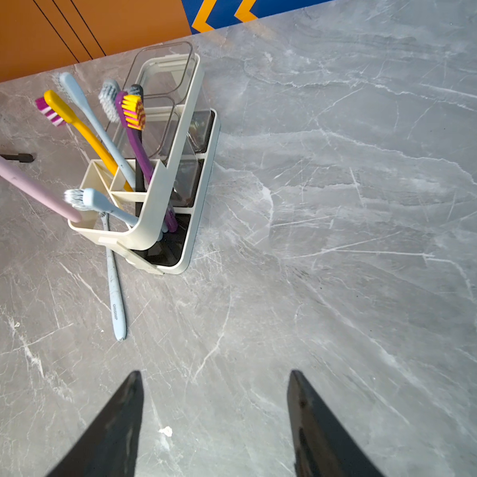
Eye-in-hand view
Query: Is the toothbrush holder @ (x=168, y=185) sitting left or right of the fingertips?
Result: Left
Query: What depth would a depth sensor at the camera report for the toothbrush holder @ (x=168, y=185) in centimetres?
Result: 25.8 centimeters
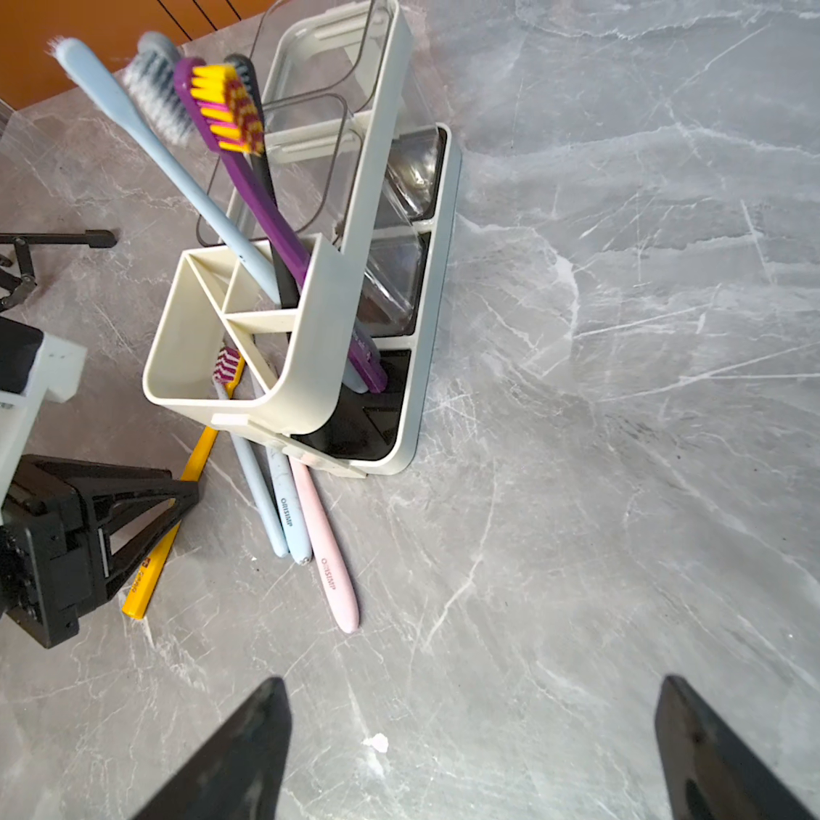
Query: Is the holder @ (x=334, y=301) sitting left or right of the fingertips?
Result: Left
Query: What depth would a depth sensor at the camera report for the holder @ (x=334, y=301) in centimetres?
Result: 21.3 centimeters
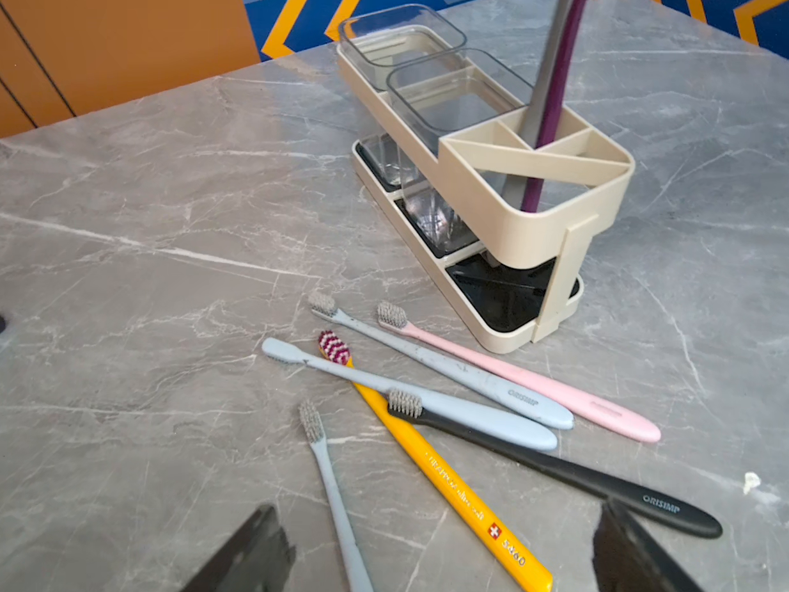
Query: Is the pale grey toothbrush @ (x=351, y=543) sitting left or right of the fingertips?
Result: Left
Query: What depth would a depth sensor at the camera report for the cream toothbrush holder @ (x=566, y=279) in centimetres?
Result: 24.6 centimeters
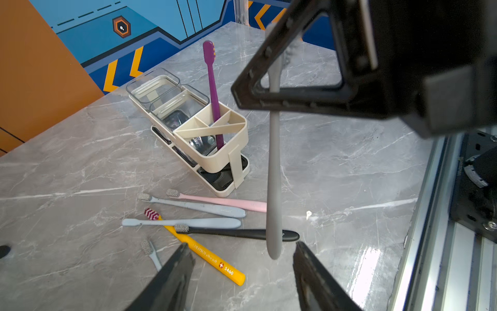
Query: What depth would a depth sensor at the camera report for the toothbrush holder @ (x=242, y=138) in centimetres?
Result: 23.5 centimeters
